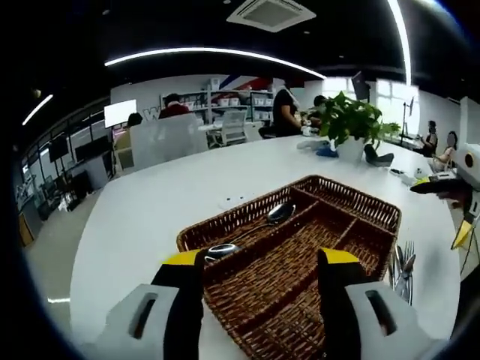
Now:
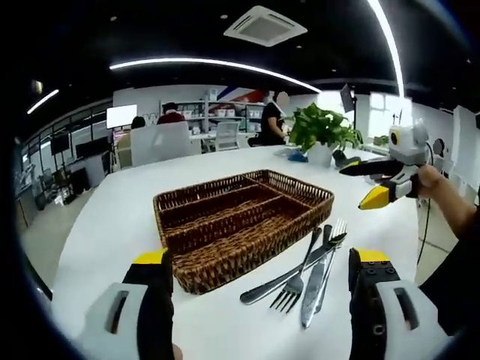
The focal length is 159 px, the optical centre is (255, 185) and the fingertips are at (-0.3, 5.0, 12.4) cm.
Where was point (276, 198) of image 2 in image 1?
[351, 223]
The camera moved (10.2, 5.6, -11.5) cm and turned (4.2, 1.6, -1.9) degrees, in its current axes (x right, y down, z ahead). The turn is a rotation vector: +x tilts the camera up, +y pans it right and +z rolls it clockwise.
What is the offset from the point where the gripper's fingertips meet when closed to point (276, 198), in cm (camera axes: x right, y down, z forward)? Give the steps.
Same point in image 1: (351, 223)
Lens distortion: too large to triangulate
Depth ≈ 32.5 cm
Right of the camera = (x − centre x) × depth / focal length = (276 − 255) × 32.5 / 159 = 4.3 cm
Down from the camera = (y − centre y) × depth / focal length = (198 − 185) × 32.5 / 159 = 2.7 cm
Offset = (right, down, depth) − fingertips = (4.3, 2.7, 32.5) − (-0.3, 5.0, 12.4) = (4.6, -2.3, 20.1) cm
Between the fingers? no
